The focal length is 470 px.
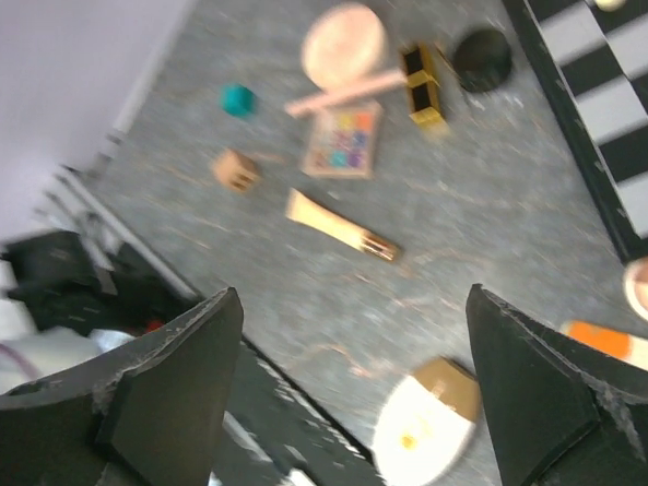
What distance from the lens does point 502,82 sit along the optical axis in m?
0.373

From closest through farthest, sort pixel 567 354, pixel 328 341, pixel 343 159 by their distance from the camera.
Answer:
pixel 567 354 → pixel 328 341 → pixel 343 159

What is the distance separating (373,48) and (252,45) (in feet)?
0.589

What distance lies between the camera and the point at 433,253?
1.243 feet

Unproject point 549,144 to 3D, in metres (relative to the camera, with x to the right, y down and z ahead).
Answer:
(0.172, -0.075, 0.348)

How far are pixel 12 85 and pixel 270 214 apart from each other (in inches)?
16.40

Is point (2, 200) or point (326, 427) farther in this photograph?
point (2, 200)

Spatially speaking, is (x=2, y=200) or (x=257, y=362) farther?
(x=2, y=200)

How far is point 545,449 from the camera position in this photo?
85mm

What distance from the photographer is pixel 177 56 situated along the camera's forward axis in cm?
63.7

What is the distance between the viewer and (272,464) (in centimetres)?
41.2

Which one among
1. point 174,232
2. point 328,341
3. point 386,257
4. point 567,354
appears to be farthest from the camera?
point 174,232

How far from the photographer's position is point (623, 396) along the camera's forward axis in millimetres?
63

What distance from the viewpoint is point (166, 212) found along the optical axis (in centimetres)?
57.3

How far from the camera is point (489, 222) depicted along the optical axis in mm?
359

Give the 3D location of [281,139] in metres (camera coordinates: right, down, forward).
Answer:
(-0.044, -0.108, 0.499)

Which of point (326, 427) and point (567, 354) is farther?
point (326, 427)

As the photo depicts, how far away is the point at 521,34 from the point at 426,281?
0.684ft

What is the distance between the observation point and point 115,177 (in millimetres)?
650

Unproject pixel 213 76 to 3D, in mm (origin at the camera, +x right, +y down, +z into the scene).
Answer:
(-133, -202, 585)

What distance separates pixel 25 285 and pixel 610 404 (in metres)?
0.452

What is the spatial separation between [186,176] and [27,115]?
27.0 centimetres

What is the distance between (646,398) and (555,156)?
322mm
